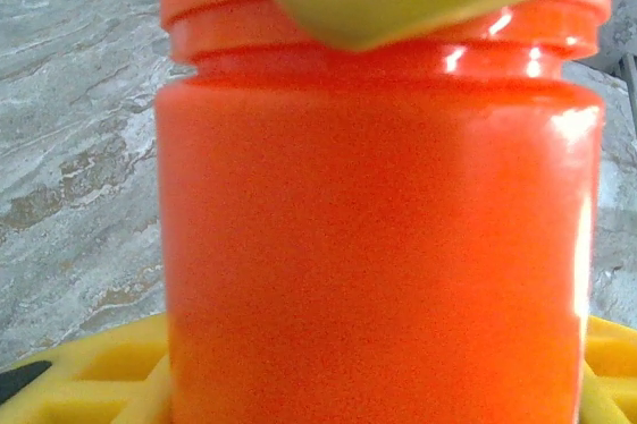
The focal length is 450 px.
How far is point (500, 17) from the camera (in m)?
0.046
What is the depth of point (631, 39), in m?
0.628
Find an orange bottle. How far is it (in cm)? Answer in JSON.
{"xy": [377, 213], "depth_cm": 4.5}
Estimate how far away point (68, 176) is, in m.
0.328
